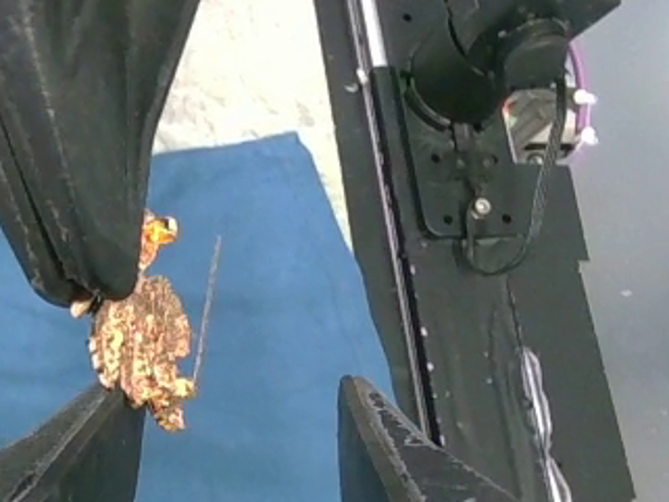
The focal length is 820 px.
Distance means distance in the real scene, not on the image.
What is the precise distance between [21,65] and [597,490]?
43.6 cm

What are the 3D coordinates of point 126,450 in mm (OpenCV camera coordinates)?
(-34, 33, 129)

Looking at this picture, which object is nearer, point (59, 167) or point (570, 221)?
point (59, 167)

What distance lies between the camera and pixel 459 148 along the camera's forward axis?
50.6 cm

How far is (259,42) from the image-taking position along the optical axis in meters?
0.50

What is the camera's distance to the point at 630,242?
21.21 inches

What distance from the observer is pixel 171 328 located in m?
0.14

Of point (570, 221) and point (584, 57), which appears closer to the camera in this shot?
point (570, 221)

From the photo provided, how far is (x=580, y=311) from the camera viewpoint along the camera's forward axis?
50.5 cm

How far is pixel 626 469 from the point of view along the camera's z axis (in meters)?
0.48

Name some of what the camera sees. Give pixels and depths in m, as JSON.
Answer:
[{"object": "brooch", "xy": [146, 350], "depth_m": 0.133}]

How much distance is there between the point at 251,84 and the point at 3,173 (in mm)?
387

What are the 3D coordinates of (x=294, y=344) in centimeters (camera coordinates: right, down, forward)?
(-2.2, 5.0, 43.5)

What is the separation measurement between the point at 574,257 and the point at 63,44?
446mm

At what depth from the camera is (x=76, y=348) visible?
15.60 inches

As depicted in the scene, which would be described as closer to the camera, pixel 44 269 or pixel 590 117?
pixel 44 269

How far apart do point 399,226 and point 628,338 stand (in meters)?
0.16

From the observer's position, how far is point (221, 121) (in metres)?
0.47
